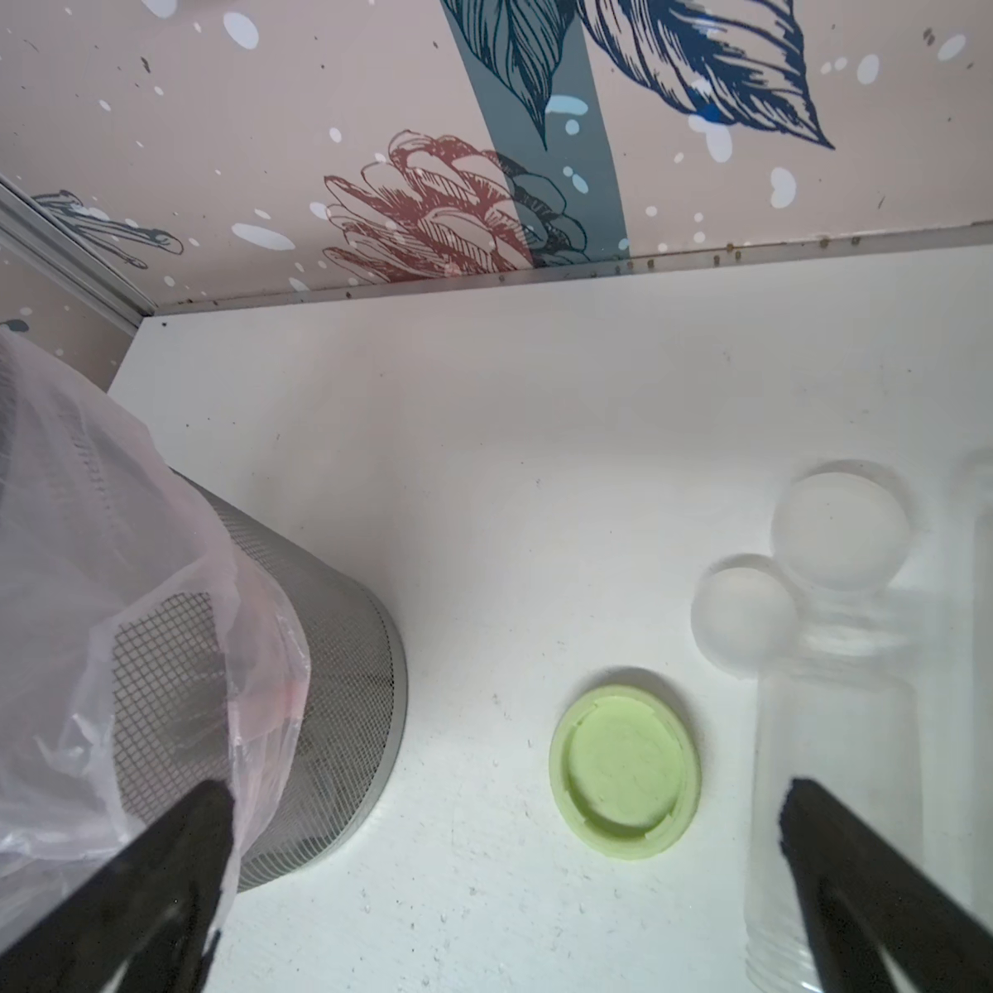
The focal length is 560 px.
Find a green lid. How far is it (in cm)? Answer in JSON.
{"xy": [623, 756], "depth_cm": 30.8}
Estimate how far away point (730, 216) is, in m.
0.42
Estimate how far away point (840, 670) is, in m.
0.29
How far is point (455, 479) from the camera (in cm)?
42.7
